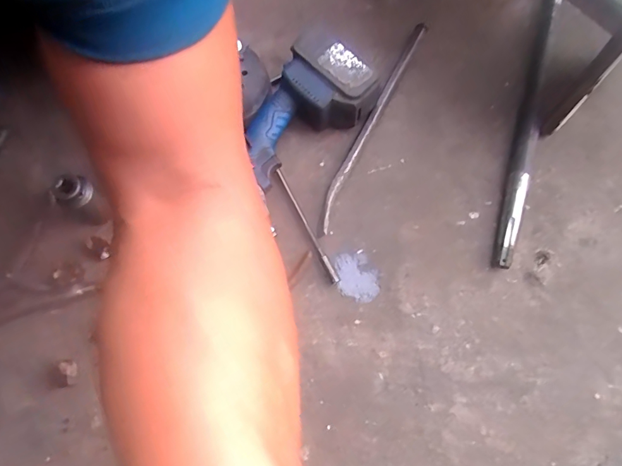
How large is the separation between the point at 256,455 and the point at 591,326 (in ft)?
1.65

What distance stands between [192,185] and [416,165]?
1.414 ft

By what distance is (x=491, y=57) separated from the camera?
0.61 metres

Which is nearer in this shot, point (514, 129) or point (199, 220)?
point (199, 220)

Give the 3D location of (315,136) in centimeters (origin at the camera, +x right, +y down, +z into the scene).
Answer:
(0.6, -12.6, 56.3)

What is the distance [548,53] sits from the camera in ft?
2.00

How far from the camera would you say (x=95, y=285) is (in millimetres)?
496

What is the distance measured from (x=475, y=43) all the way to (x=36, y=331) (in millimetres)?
685

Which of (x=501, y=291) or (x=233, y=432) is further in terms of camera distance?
(x=501, y=291)

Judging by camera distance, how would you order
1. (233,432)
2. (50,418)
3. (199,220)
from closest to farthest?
(233,432), (199,220), (50,418)

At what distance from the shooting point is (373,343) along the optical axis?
19.50 inches

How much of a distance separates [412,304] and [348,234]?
4.47 inches

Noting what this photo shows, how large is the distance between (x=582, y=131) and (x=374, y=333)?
0.40m

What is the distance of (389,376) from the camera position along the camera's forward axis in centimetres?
48.8

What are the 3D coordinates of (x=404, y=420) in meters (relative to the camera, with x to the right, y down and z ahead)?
(0.105, 0.211, 0.480)

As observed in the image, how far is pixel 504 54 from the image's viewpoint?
61.0cm

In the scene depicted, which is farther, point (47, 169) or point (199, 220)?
point (47, 169)

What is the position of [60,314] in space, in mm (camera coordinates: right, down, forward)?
(-286, 93, 489)

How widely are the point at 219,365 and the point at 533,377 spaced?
0.45 metres

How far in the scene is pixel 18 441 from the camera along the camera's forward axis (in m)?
0.47

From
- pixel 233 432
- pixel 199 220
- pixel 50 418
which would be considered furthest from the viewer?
pixel 50 418

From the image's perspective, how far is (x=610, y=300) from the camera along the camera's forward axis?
0.51 meters

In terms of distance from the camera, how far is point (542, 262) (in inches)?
20.66
